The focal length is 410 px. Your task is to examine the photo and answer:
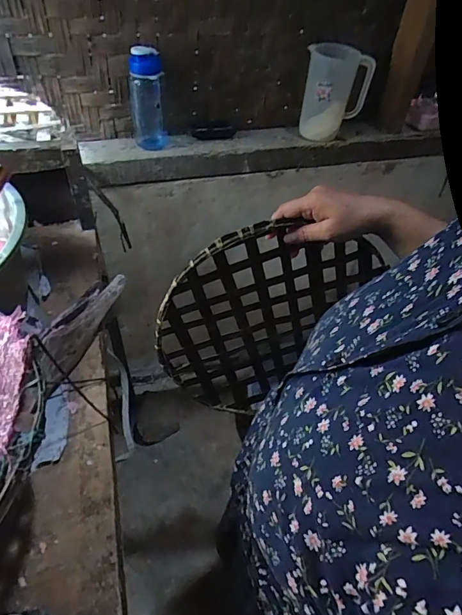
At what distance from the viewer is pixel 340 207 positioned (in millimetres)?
448

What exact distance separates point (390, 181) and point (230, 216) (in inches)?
17.27

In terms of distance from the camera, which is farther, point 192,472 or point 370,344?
point 192,472

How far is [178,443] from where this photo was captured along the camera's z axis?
4.421ft

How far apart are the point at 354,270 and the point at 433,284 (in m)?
0.276

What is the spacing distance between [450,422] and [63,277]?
0.728m

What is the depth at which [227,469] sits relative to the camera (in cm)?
131.2

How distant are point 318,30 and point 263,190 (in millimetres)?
353

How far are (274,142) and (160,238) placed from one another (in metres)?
0.369

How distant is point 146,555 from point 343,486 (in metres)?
1.137

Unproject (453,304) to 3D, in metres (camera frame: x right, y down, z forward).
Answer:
(0.129, -0.002, 0.239)

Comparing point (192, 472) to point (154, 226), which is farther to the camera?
point (192, 472)

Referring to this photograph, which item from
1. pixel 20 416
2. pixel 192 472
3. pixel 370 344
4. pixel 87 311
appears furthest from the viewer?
pixel 192 472

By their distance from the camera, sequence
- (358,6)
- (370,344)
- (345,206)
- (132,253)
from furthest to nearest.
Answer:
1. (132,253)
2. (358,6)
3. (345,206)
4. (370,344)

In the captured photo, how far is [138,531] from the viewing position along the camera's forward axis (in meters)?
1.180

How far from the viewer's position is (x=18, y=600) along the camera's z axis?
45.0cm

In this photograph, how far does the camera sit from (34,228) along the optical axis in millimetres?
880

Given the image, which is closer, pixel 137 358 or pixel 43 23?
pixel 43 23

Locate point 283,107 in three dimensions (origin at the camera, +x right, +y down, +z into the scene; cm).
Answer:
(12.7, -49.0, 100.8)

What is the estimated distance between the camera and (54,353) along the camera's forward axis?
0.601 metres

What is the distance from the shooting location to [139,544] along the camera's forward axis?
116.1 cm

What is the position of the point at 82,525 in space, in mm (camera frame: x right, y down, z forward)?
(-181, 266, 503)

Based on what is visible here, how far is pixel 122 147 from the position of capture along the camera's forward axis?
3.010 ft
